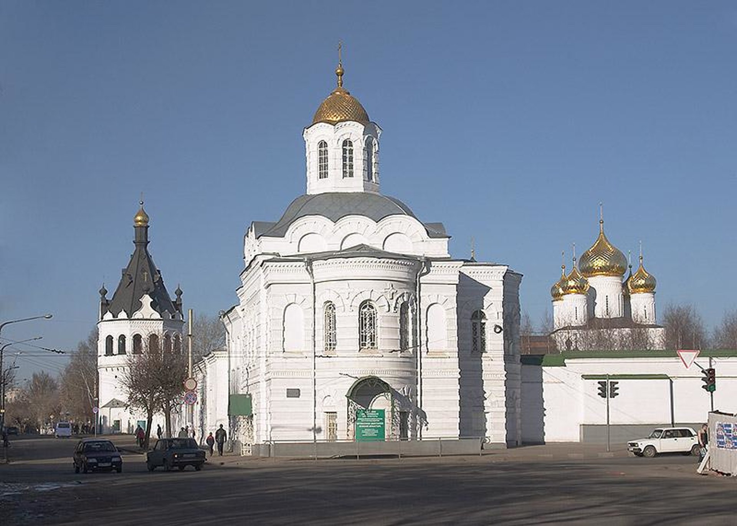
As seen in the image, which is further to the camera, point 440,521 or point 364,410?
point 364,410

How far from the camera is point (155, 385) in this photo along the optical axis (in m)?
78.4

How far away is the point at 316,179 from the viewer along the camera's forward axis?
194ft

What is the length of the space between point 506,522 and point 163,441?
25.1 m

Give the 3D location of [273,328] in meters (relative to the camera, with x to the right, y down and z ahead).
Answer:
(-4.20, 2.88, 51.62)

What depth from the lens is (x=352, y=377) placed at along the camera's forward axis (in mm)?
50281

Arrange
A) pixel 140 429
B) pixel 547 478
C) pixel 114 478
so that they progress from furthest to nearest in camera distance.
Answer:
pixel 140 429 → pixel 114 478 → pixel 547 478

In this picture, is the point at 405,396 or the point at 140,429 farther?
the point at 140,429

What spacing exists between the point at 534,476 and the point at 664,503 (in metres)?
9.76

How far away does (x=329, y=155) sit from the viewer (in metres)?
58.7

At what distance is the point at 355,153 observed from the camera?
58844 millimetres

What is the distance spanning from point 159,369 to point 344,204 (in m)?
29.0

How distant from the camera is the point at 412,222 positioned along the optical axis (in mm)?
54656

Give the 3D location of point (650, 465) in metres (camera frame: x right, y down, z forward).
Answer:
(9.48, 6.79, 39.22)

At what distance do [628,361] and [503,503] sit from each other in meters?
36.9

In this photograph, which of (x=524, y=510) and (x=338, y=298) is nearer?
(x=524, y=510)

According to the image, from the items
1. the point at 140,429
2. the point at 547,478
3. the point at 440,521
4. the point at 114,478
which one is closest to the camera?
the point at 440,521

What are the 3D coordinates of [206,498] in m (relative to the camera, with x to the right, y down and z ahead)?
(-3.70, 5.37, 26.64)

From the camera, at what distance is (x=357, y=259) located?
5053 centimetres

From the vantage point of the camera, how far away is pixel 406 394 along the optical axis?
51312mm

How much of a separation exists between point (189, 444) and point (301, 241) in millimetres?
14291

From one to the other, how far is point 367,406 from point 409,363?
274 centimetres

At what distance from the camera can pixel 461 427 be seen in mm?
54062
